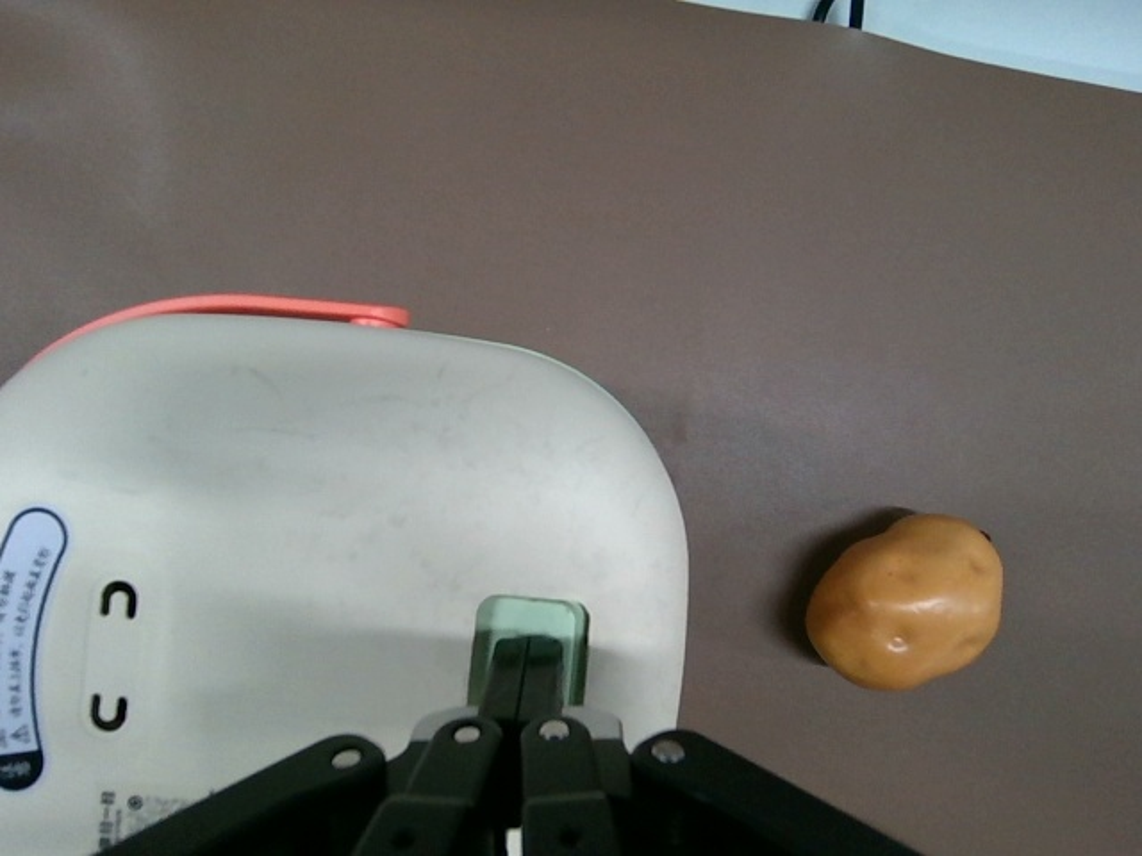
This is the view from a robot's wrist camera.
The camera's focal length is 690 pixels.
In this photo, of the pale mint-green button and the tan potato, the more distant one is the tan potato.
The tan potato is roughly 90 mm across.
